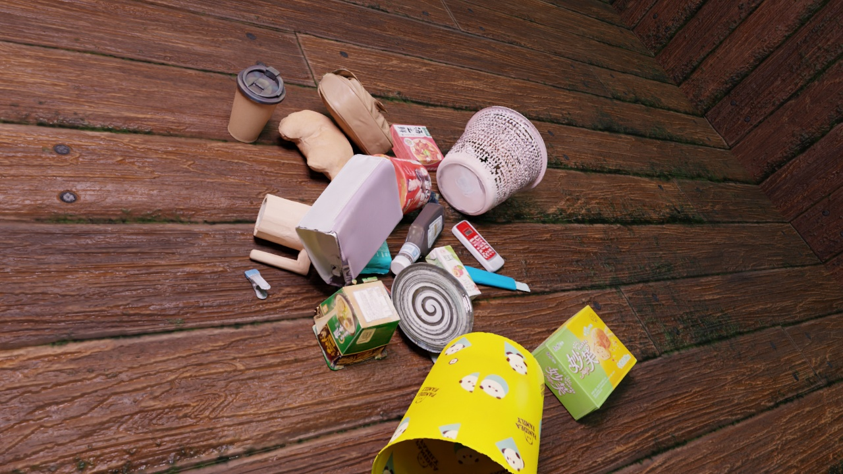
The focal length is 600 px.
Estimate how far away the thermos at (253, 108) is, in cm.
116.3
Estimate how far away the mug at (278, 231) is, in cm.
106.1
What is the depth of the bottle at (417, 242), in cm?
121.3
